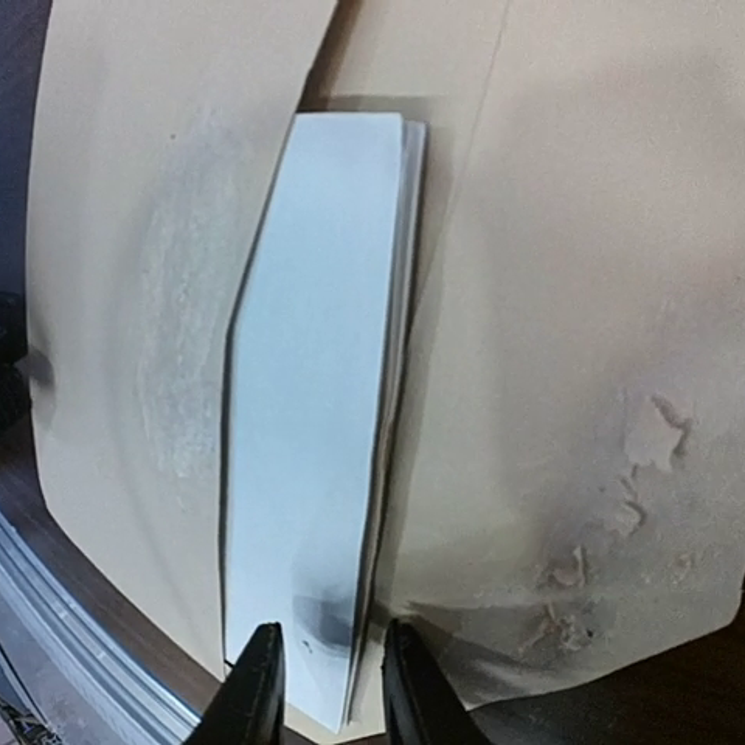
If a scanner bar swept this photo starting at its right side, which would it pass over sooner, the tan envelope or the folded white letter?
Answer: The folded white letter.
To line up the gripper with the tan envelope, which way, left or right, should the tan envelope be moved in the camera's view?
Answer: Right.
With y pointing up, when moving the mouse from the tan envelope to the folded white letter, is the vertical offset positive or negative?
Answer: Negative.
